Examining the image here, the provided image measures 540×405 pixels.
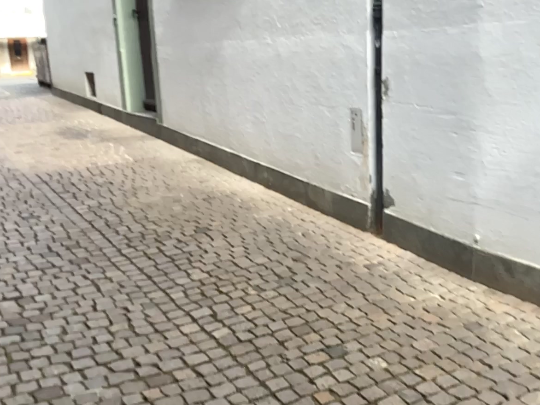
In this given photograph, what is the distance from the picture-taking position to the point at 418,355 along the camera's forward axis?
10.2 ft

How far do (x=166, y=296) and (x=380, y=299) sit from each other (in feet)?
3.77

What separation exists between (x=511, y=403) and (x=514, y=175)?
1281 mm

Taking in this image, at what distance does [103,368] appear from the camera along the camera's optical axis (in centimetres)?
314

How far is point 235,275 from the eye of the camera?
416 centimetres

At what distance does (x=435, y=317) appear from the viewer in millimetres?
3456

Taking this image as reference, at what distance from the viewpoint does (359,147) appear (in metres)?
4.80

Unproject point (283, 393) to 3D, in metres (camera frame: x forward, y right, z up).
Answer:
(2.90, 0.05, -0.77)

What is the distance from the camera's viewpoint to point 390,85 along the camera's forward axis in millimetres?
4391

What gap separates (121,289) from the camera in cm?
404

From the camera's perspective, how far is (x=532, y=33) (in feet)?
10.9

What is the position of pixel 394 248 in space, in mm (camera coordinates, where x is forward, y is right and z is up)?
(4433, 768, -282)

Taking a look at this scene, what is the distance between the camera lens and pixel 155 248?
4700mm

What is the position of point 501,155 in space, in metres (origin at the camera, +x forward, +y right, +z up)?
(3.60, 1.17, 0.24)
